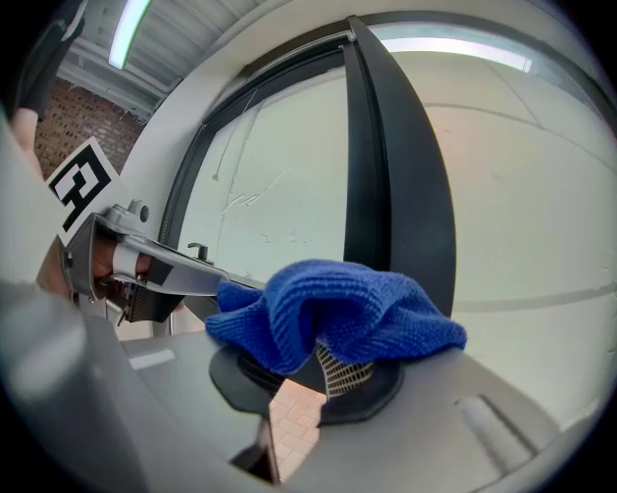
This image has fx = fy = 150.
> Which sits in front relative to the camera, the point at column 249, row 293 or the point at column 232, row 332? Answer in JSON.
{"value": "point at column 232, row 332"}
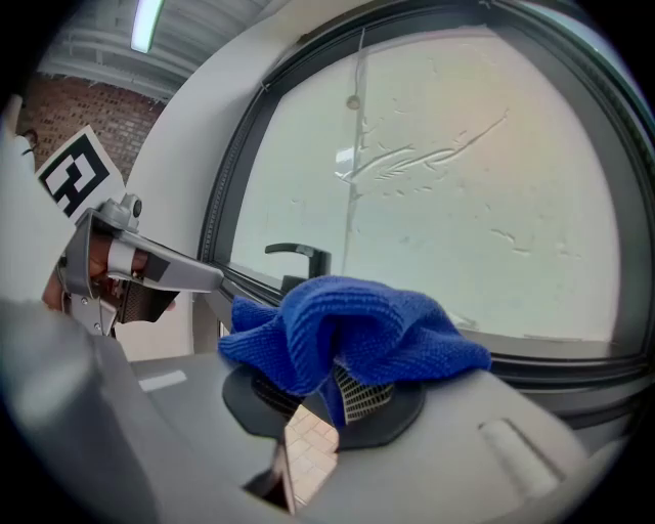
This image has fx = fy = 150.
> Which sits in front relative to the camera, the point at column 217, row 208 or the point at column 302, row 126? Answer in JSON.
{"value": "point at column 302, row 126"}
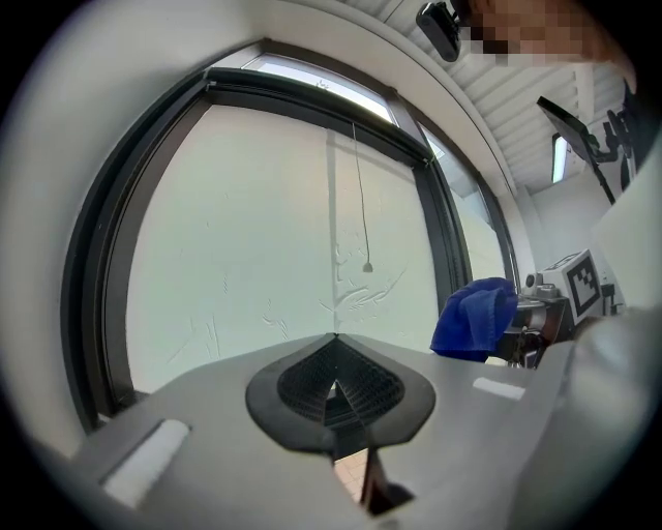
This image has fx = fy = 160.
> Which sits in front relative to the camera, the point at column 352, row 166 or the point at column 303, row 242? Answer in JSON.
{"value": "point at column 303, row 242"}
